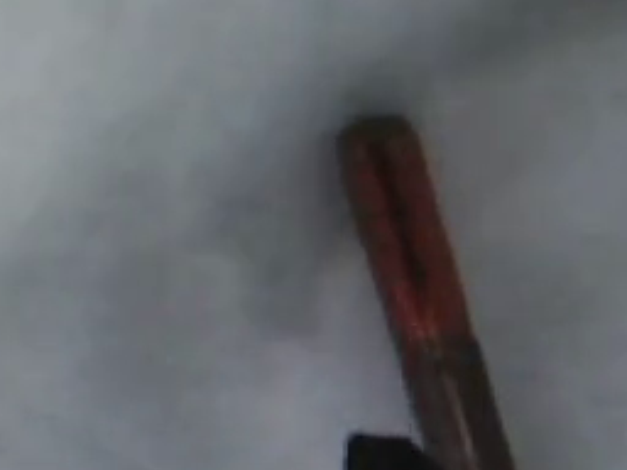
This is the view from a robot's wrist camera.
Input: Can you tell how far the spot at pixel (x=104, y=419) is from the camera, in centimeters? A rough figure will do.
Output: 17 centimeters.
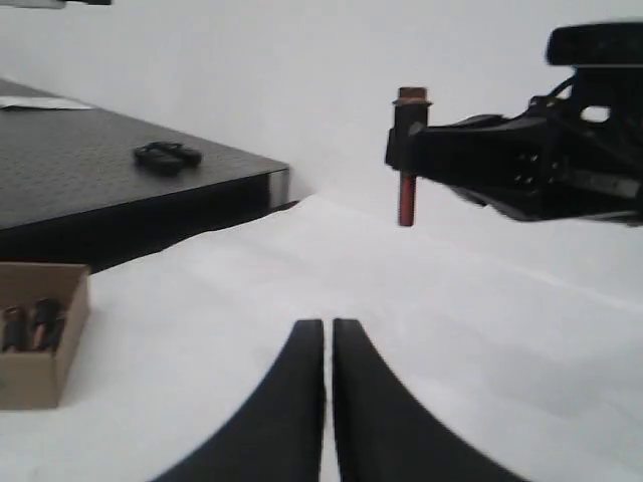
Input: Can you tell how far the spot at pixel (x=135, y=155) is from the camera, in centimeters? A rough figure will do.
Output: 77 centimeters.
